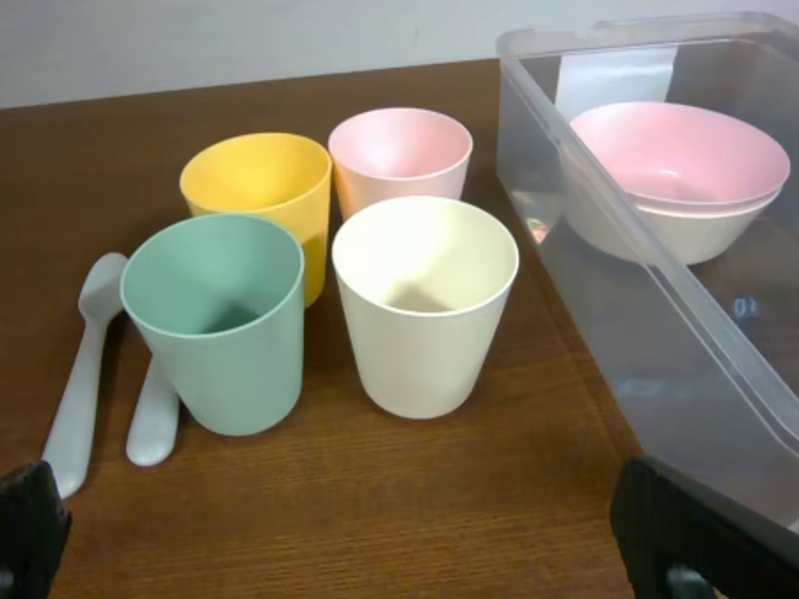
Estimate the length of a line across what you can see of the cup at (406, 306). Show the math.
True size ~ 9.9 cm
Edges: (372, 400), (446, 199)
Size in pixels = sqrt((446 - 372)**2 + (400 - 199)**2) = 214 px
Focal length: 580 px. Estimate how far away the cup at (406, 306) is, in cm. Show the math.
Distance = focal length * true size / size in pixels = 580 * 9.9 / 214 = 26.8 cm
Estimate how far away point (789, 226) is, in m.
0.362
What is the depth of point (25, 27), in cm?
53.4
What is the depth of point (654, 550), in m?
0.085
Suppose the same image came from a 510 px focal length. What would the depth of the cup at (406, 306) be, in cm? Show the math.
Distance = focal length * true size / size in pixels = 510 * 9.9 / 214 = 23.6 cm
